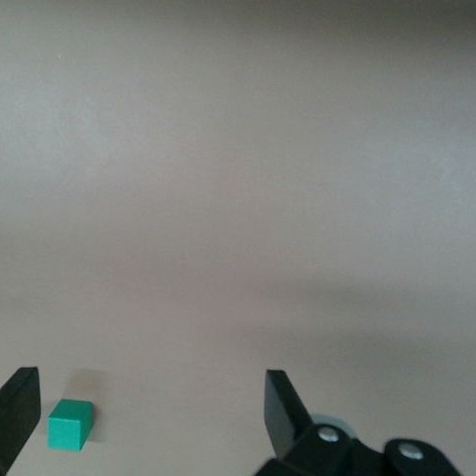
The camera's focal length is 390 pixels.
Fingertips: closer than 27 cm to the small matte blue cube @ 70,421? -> No
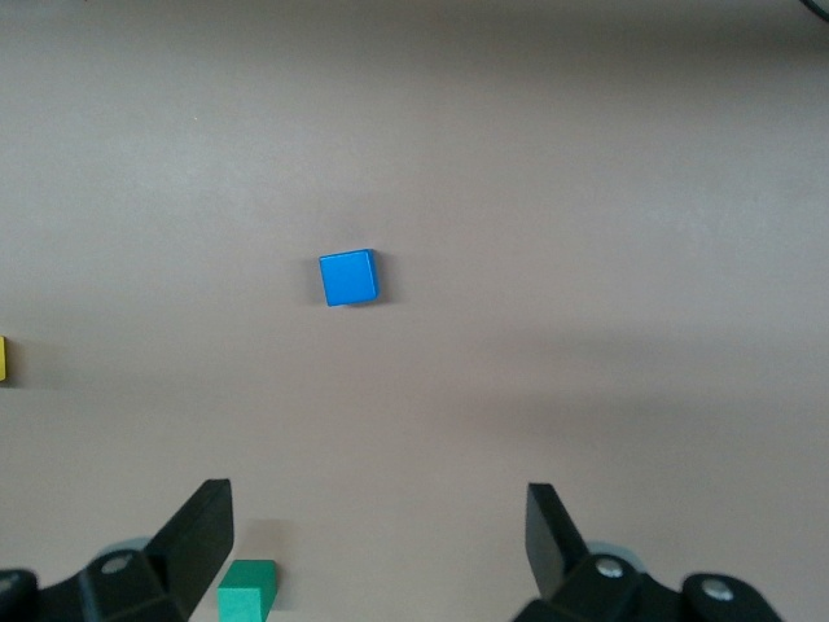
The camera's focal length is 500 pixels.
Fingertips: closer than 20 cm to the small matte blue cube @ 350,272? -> No
